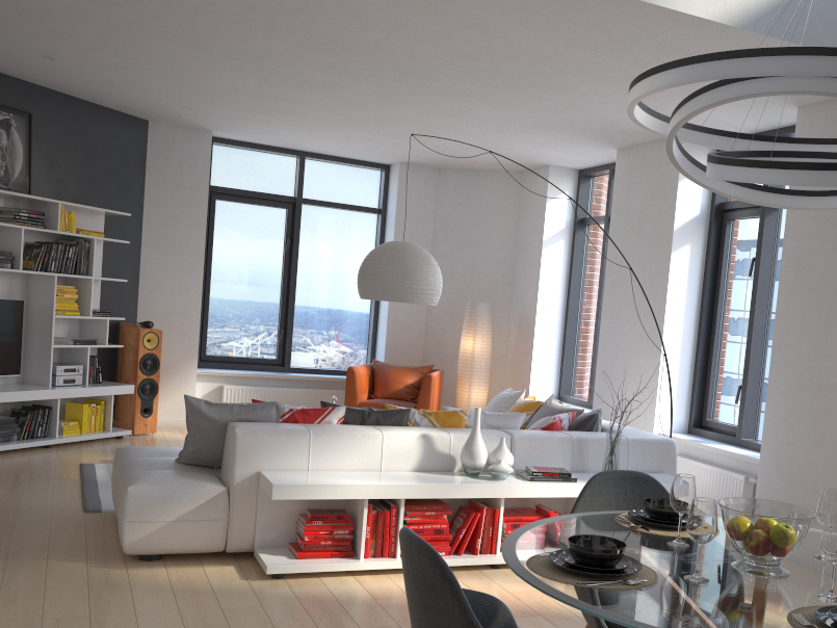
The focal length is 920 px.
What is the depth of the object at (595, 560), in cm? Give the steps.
Opposite edges: (550, 554), (641, 569)
Physical span: about 25.2 cm
Span in pixels = sqrt((641 - 550)^2 + (569 - 554)^2) = 92 px
Depth = focal length * physical span / span in pixels = 920 * 25.2 / 92 = 252.0 cm
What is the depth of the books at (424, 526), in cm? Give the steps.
Opposite edges: (404, 525), (448, 527)
Physical span: about 24.6 cm
Span in pixels = sqrt((448 - 404)^2 + (527 - 525)^2) = 44 px
Depth = focal length * physical span / span in pixels = 920 * 24.6 / 44 = 514.4 cm
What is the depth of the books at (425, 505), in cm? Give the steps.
Opposite edges: (404, 505), (450, 507)
Physical span: about 25.3 cm
Span in pixels = sqrt((450 - 404)^2 + (507 - 505)^2) = 46 px
Depth = focal length * physical span / span in pixels = 920 * 25.3 / 46 = 506.0 cm
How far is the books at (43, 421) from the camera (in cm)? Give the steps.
Opposite edges: (42, 405), (42, 438)
Physical span: about 27.6 cm
Span in pixels = 438 - 405 = 33 px
Depth = focal length * physical span / span in pixels = 920 * 27.6 / 33 = 769.5 cm
